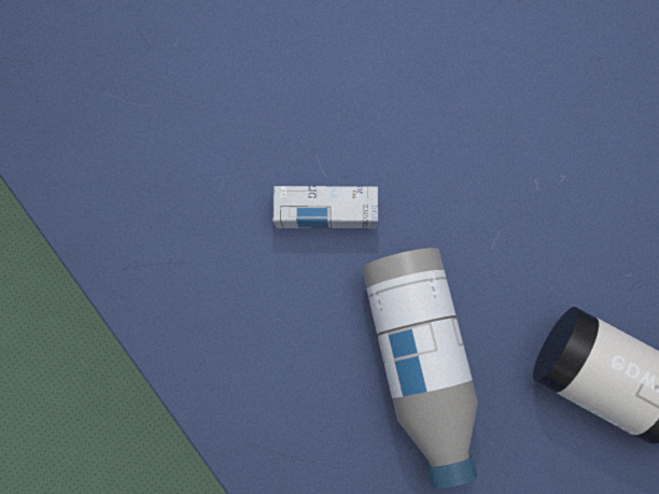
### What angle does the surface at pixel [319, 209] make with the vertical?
90 degrees

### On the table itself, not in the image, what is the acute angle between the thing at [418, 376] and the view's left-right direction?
77 degrees

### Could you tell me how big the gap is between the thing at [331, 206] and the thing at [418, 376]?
3.0 centimeters

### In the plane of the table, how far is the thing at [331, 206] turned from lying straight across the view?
0 degrees

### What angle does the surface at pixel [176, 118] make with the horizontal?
0 degrees

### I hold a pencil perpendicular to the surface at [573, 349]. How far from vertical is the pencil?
5 degrees

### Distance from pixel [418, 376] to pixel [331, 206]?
13.1 centimeters

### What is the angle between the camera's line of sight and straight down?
11 degrees

